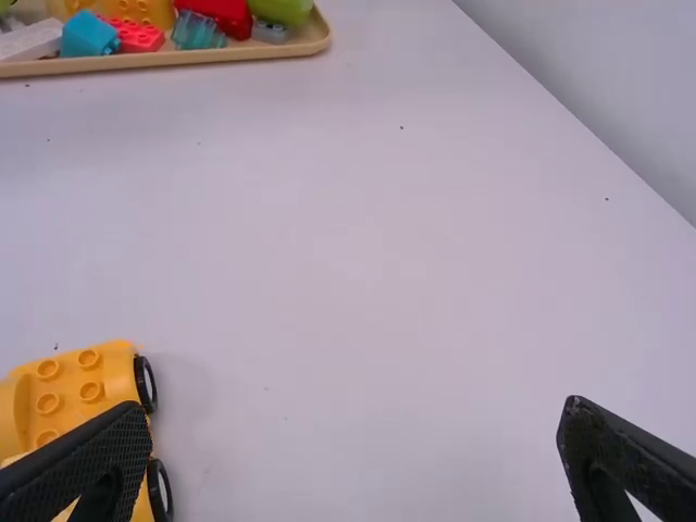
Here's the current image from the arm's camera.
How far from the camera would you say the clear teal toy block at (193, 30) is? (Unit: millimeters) 373
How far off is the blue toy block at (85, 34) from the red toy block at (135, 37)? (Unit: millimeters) 43
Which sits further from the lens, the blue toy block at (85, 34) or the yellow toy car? blue toy block
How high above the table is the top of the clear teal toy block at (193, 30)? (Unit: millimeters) 26
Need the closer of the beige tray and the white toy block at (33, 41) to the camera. white toy block
